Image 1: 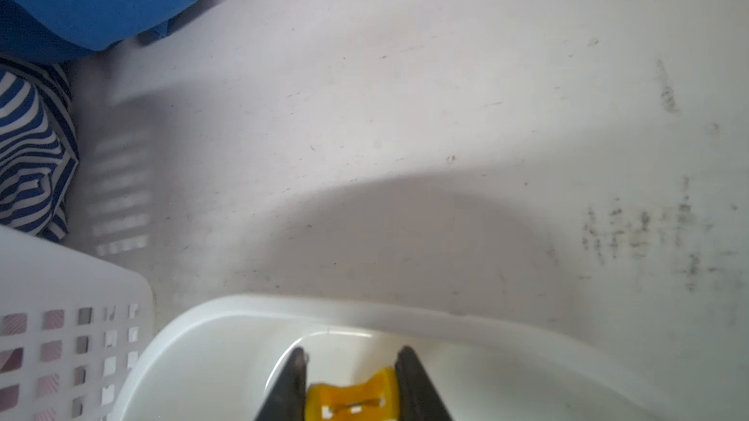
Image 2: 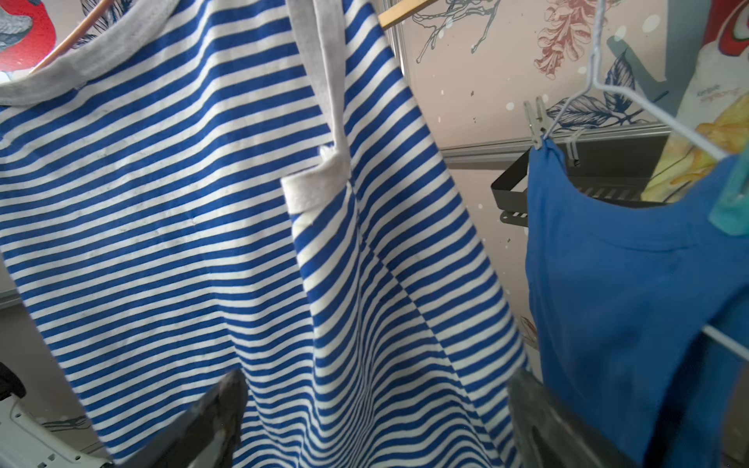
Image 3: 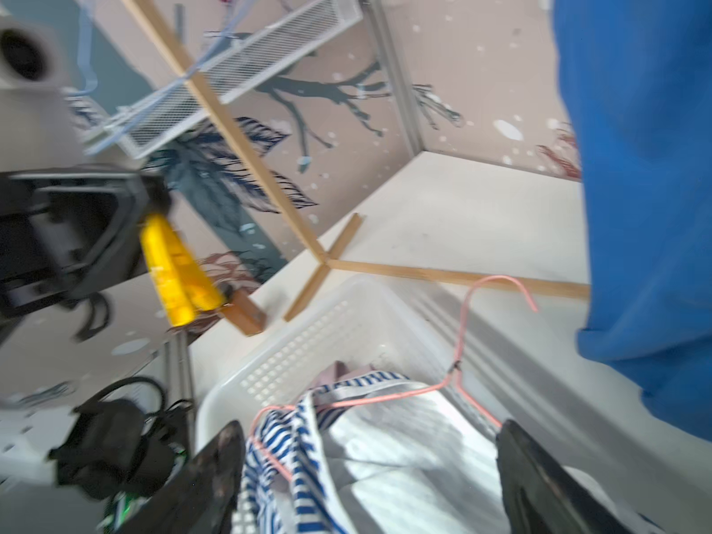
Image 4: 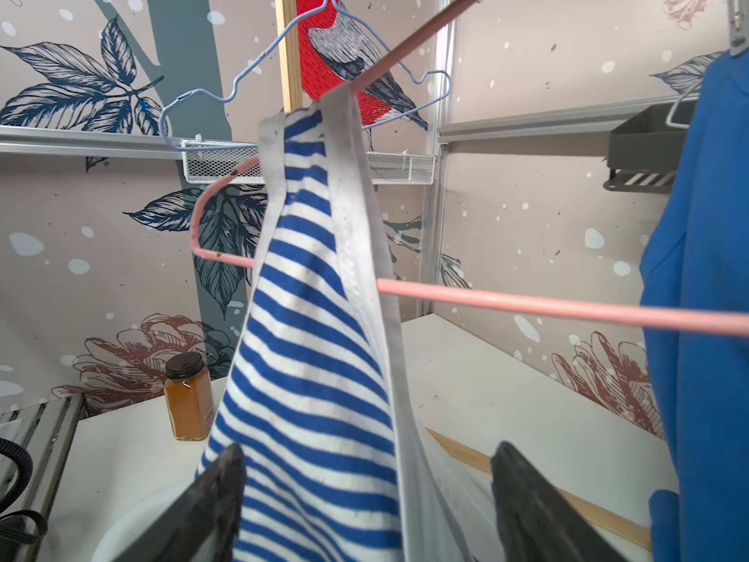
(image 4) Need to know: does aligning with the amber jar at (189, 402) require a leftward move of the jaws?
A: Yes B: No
A
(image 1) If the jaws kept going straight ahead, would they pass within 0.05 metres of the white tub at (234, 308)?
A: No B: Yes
B
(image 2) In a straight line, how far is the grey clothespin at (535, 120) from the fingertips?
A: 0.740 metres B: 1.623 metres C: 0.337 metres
C
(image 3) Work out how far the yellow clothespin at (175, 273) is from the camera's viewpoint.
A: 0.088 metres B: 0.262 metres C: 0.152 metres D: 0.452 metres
C
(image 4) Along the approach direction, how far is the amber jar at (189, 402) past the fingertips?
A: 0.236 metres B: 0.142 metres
A
